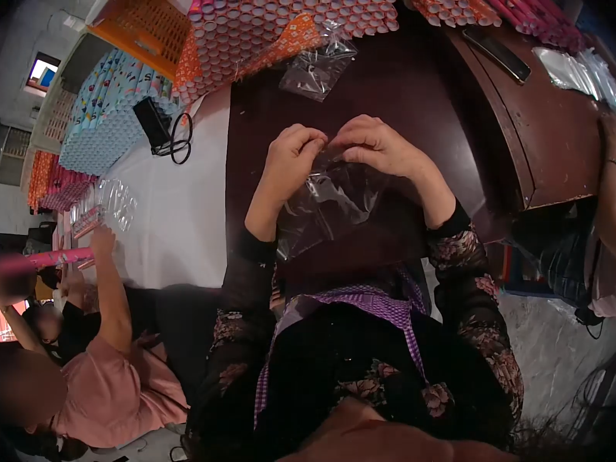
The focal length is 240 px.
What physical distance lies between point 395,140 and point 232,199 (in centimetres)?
37.5

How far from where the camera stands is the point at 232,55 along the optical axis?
1.458ft

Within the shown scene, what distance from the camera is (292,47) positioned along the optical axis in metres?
0.427

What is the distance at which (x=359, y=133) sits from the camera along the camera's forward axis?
29.1 cm

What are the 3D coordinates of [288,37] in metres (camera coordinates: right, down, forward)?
(-0.041, -0.441, 0.402)

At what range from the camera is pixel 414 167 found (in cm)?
27.8

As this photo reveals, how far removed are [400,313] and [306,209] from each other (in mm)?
241

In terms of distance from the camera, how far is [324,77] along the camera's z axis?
17.64 inches

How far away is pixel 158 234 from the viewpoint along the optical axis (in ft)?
1.905

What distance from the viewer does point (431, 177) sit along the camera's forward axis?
28.2 centimetres

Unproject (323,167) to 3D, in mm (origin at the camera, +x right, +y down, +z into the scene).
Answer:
(28, -113, 411)

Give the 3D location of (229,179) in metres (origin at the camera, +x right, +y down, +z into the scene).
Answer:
(-0.180, -0.119, 0.518)

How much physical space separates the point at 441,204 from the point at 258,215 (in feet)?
0.827

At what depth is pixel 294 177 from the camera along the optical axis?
0.298 meters

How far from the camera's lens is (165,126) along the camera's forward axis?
584mm
